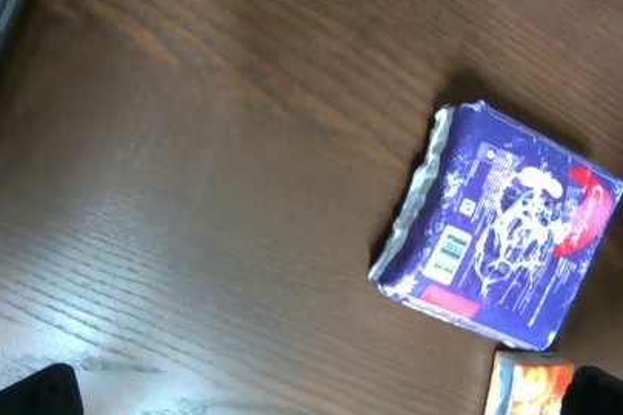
(1) Which vertical edge of the frame is not the closest one to the barcode, left or right? Answer in JSON.
Solution: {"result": "left"}
(2) Placing a thin print of this photo face down on a lightbox and looking down through the paper, which side would the barcode appear on: left or right? Answer in JSON.
Solution: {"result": "left"}
